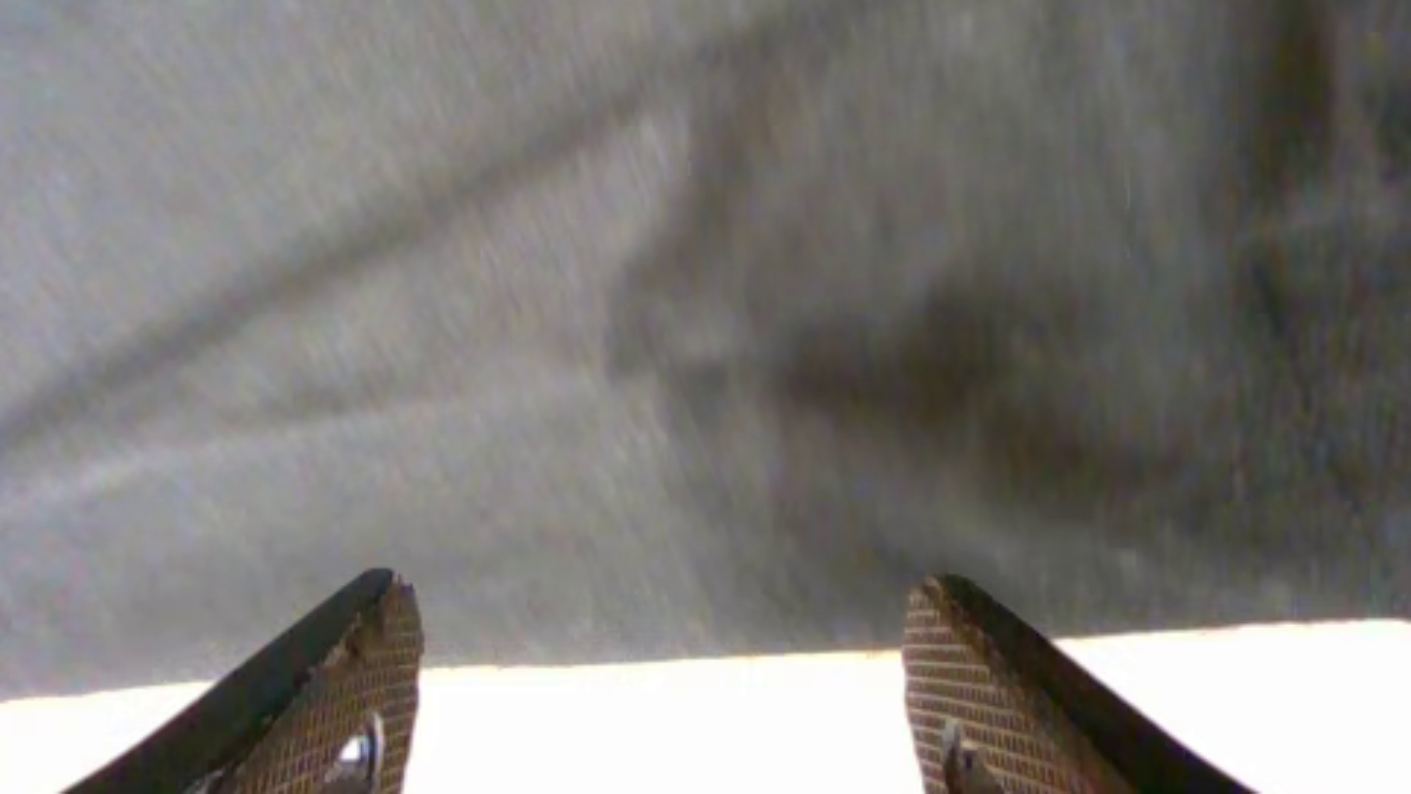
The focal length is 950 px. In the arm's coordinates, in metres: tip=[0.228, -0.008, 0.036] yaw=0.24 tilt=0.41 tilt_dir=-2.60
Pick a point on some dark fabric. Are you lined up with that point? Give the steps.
Dark fabric: at (671, 191)
Going straight down, the gripper lands at: (790, 363)
Offset right in the image ≈ -0.018 m
Offset up in the image ≈ 0.023 m
Image right, in the arm's axes = (cos(yaw), sin(yaw)) = (cos(0.24), sin(0.24)) = (0.971, 0.238)
Image up, in the arm's axes = (-sin(yaw), cos(yaw)) = (-0.238, 0.971)
Move = offset right × image right + offset up × image up = -0.018 × (0.971, 0.238) + 0.023 × (-0.238, 0.971) = (-0.023, 0.018) m
Goal = tip + move = (0.228, -0.008) + (-0.023, 0.018) = (0.205, 0.010) m
Distance to move = √((-0.023)² + 0.018²) = 0.029 m
Lined up (within 0.02 m)? 0.029 ≥ 0.02, so no
